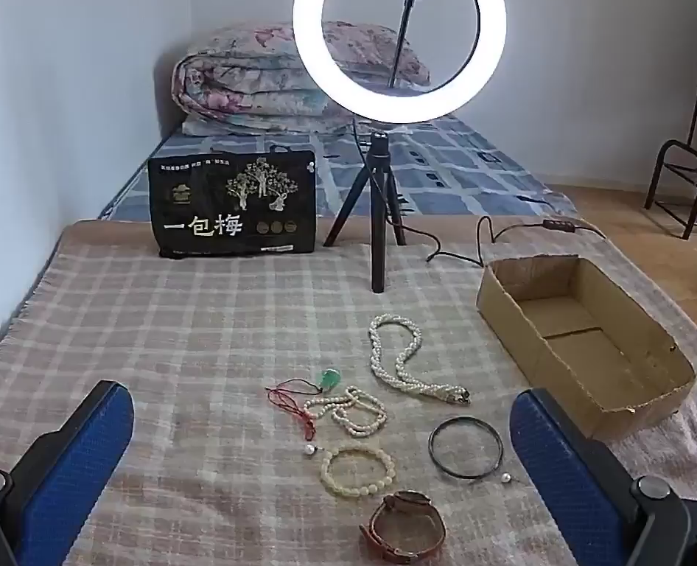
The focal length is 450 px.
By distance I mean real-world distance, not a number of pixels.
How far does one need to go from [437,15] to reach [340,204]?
1.183m

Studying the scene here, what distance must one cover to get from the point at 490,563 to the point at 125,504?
0.285m

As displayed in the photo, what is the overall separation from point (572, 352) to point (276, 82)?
1034 mm

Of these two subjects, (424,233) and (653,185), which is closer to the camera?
(424,233)

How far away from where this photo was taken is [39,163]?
532 mm

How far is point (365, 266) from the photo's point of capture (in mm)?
633

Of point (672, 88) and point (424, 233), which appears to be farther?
point (672, 88)

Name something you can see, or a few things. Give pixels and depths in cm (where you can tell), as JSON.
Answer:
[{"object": "brown leather watch", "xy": [405, 529], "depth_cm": 31.2}, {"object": "checked blanket", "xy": [206, 325], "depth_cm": 49.9}, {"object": "black ring necklace", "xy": [466, 446]}, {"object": "long pearl necklace", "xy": [401, 361]}, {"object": "black printed bag", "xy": [236, 214], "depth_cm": 60.6}, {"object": "small pearl strand", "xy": [350, 409]}]

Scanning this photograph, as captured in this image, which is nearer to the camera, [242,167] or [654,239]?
[242,167]

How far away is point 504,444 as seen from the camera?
1.258ft

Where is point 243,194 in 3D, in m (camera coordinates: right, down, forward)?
(-0.142, -0.121, 0.598)

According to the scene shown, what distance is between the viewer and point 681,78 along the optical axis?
5.581ft

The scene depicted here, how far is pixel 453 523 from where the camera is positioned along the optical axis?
316mm

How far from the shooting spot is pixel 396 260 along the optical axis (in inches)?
25.59

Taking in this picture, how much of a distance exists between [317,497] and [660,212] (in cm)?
219.9

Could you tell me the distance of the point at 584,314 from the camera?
0.548 metres

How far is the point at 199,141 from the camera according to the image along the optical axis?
45.41 inches

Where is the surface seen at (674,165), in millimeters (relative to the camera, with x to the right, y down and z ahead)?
(1577, -532, 1713)
